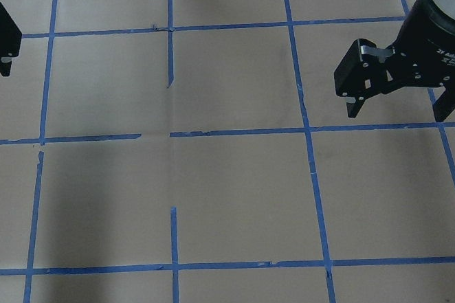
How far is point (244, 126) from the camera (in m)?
0.880
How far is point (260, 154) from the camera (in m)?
0.862
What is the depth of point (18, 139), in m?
0.899
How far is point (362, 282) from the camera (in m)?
0.761
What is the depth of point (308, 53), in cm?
94.0
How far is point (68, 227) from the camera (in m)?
0.826
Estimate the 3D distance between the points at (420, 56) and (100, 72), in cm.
64.6
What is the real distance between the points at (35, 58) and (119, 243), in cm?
42.0
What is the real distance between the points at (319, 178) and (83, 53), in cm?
51.6
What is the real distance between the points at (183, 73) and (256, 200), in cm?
28.7
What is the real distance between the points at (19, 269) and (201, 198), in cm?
32.7
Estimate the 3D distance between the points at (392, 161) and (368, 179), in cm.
5.7
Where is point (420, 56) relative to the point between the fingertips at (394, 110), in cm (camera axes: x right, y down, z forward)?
-3.7, -3.7, -12.3
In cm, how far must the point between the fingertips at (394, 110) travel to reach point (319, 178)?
32.3
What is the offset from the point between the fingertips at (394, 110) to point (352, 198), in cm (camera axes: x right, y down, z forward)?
7.0, 13.1, 29.3
